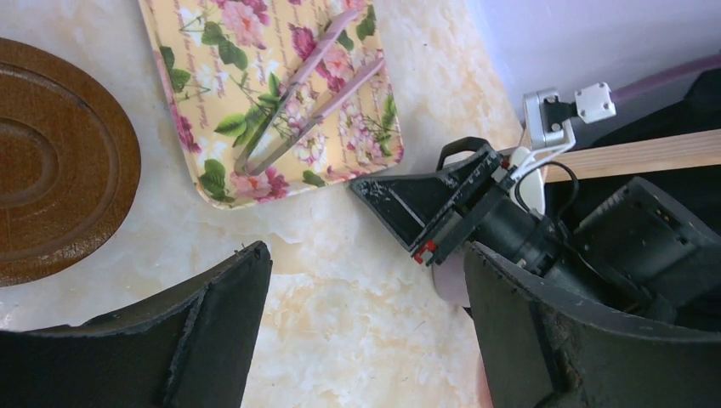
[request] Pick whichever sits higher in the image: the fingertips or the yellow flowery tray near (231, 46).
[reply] the yellow flowery tray near (231, 46)
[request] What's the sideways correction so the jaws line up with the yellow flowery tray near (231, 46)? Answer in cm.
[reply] left: 10.0 cm
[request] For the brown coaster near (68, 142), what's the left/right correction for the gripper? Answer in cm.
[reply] left: 15.1 cm
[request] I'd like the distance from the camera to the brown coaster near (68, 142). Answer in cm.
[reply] 18.4 cm
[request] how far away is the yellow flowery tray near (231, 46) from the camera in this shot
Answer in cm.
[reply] 26.9 cm
